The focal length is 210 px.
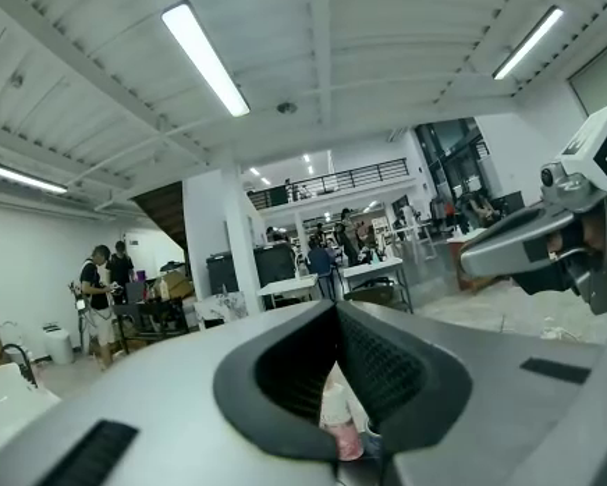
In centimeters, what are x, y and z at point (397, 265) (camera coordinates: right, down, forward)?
(112.3, 30.1, 242.1)

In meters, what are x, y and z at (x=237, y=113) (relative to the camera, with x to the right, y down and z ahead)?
(-0.703, -1.254, 1.833)

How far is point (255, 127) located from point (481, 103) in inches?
160.89

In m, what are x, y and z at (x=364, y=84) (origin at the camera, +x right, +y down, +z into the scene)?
(0.632, -1.740, 1.833)

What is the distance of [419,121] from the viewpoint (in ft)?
8.93

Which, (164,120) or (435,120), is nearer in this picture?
(164,120)

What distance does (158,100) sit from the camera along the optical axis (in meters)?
1.75

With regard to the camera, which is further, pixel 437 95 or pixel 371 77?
pixel 437 95

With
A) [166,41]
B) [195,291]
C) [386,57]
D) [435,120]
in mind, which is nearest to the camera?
[166,41]

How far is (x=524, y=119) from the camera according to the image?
236.9 centimetres

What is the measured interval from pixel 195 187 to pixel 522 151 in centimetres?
670.5

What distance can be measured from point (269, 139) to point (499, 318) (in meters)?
3.74

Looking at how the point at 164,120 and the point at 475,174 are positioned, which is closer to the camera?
the point at 164,120

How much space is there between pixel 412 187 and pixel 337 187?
66.18 inches

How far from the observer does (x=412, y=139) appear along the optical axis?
13.097ft

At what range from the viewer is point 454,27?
1.09 m

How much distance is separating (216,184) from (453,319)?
4505 mm

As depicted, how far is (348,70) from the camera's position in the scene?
1.81 metres

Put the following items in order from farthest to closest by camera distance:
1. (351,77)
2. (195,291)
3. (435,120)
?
(195,291) → (435,120) → (351,77)

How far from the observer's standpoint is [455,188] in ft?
13.54

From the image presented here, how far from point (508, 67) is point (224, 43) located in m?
3.17

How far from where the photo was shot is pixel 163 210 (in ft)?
13.87

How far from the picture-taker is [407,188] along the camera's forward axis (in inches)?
160.96
